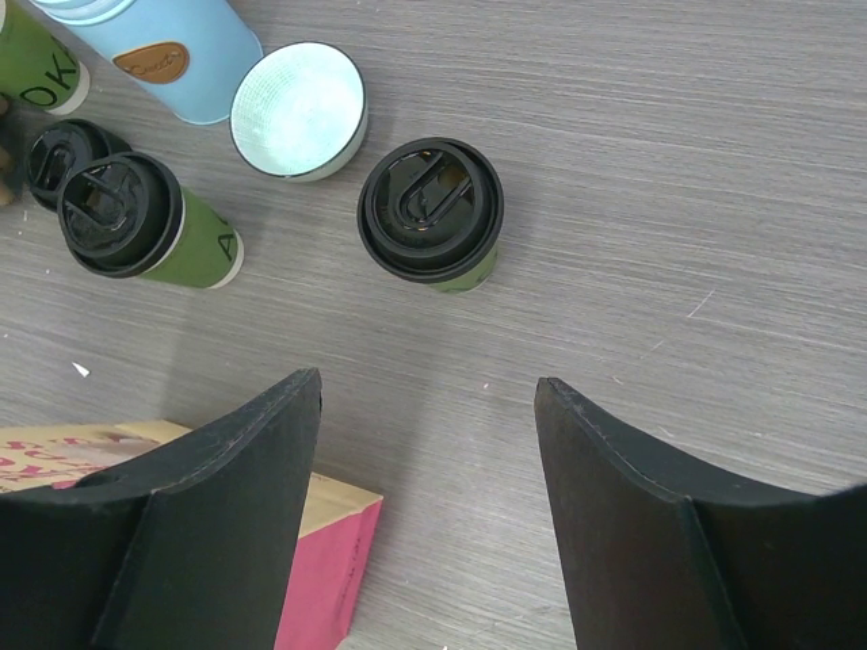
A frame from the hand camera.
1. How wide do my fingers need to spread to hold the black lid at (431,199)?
~88mm
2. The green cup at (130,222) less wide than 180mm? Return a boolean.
true
